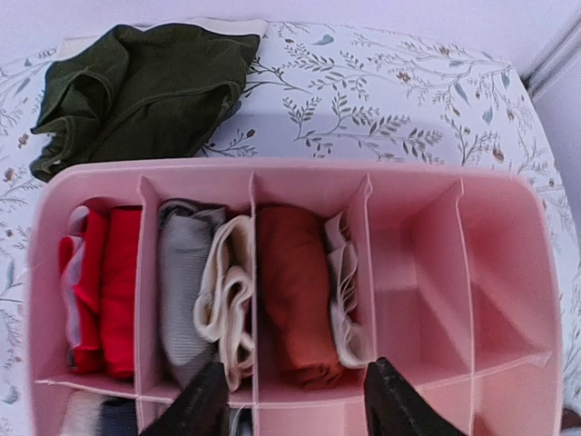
Which one is more distant from the lens: the spot at [197, 154] or the spot at [312, 362]?

The spot at [197, 154] sits farther back.

Which one is more distant from the lens: the spot at [317, 133] or the spot at [250, 391]?

The spot at [317, 133] sits farther back.

Which one is more distant from the lens: the spot at [508, 12] or the spot at [466, 315]?

The spot at [508, 12] sits farther back.

What is the Euclidean distance between the spot at [466, 315] and the spot at [312, 362]?

It comes to 9.2 cm.

What's the depth to the spot at [232, 334]?

15.0 cm.

If I drew a straight line from the spot at [197, 154] to the spot at [317, 133], how long would it be?

It comes to 10.0 cm.

